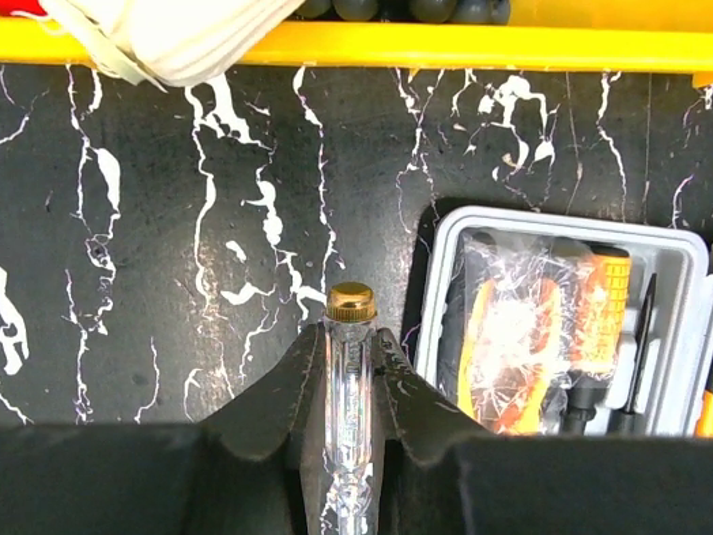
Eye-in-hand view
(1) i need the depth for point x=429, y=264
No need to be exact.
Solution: 23 centimeters
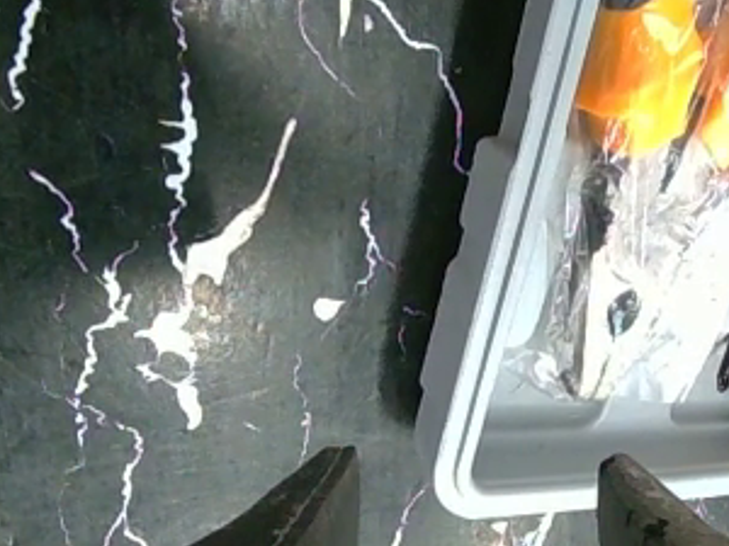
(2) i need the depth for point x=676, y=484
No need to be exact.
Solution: 22 centimeters
